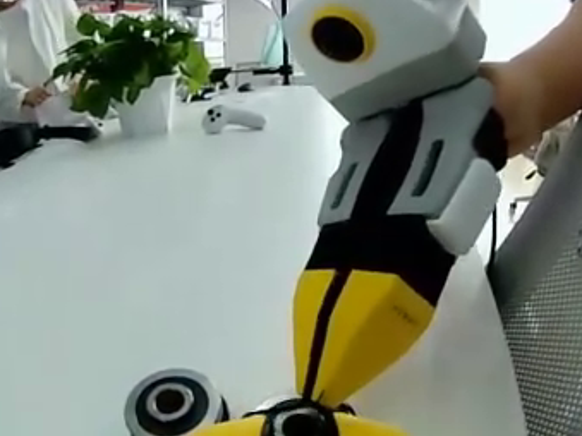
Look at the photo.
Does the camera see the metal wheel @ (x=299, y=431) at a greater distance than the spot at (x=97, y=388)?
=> No.
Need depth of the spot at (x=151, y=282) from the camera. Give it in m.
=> 0.238 m.
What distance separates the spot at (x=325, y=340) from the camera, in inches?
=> 4.7 in.
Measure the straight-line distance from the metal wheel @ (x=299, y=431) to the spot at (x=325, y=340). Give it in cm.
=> 3.9 cm.
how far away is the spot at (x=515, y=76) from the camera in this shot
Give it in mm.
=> 164 mm.
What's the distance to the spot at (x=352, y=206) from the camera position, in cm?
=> 14.4 cm.
